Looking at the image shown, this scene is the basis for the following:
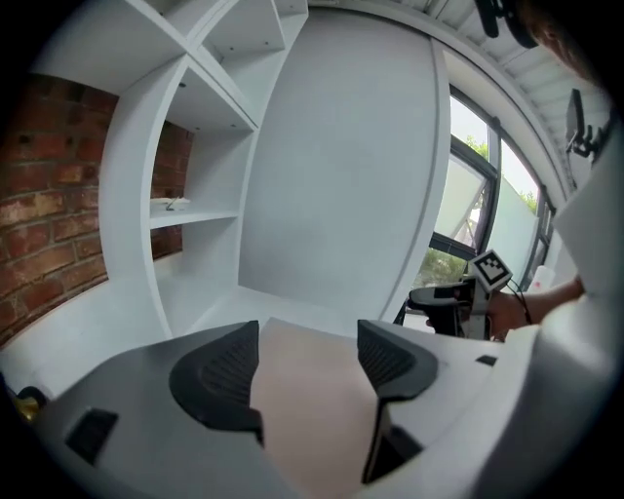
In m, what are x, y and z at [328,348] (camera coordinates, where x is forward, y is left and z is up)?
(0.265, -0.034, -0.202)

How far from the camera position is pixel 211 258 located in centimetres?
42.7

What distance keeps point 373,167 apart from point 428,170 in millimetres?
329

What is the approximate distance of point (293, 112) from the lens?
0.58m

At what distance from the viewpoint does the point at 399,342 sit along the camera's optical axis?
0.06m

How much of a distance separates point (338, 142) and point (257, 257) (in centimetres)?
72.5

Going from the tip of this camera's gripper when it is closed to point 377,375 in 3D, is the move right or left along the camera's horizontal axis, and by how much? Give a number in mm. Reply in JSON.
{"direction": "right", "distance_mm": 30}

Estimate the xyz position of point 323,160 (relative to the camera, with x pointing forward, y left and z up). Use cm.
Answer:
(64.2, -5.8, 42.7)

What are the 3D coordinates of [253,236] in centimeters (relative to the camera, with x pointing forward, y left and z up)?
(75.2, 30.9, 6.9)

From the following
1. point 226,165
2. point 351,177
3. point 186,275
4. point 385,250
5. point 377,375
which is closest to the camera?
point 377,375

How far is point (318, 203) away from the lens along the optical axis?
0.70 m

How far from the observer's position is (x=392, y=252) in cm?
74.4

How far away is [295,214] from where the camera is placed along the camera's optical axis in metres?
0.71

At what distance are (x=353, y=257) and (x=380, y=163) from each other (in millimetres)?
504

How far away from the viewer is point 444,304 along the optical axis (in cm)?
18.7

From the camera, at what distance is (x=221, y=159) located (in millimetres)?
347

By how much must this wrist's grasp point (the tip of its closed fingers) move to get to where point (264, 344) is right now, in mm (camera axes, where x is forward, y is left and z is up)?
(133, 95, -127)

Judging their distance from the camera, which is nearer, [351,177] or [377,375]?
[377,375]

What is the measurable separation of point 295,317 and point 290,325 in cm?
10.6

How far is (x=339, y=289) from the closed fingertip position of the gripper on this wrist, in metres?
0.74

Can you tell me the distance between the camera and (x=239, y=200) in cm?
37.5

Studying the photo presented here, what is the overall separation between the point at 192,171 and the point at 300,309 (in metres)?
0.56

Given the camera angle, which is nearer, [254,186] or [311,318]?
[311,318]

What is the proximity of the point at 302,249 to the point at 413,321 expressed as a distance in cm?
125.0

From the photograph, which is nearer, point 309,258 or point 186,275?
point 186,275

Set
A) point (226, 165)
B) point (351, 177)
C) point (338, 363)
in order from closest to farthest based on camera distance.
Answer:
point (338, 363), point (226, 165), point (351, 177)

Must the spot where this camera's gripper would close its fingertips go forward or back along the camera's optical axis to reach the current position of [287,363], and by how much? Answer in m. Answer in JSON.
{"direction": "forward", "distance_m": 0.110}
